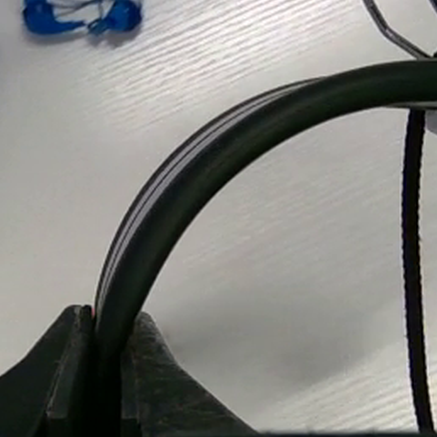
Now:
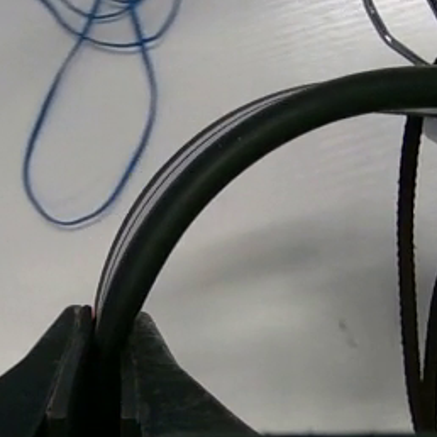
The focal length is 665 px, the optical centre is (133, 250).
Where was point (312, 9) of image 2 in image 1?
[98, 87]
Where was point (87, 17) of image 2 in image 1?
out of view
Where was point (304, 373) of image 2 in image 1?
hidden
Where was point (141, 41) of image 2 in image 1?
out of view
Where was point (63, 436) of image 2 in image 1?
on the gripper
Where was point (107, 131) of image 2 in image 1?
out of view
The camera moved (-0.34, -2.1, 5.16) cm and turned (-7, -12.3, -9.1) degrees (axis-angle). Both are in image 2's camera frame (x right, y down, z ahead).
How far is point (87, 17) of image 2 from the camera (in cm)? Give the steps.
Same point in image 1: out of view, so can't triangulate
Depth ≈ 28.3 cm
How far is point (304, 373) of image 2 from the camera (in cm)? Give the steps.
Same point in image 1: hidden, so can't triangulate
Depth ≈ 28.2 cm
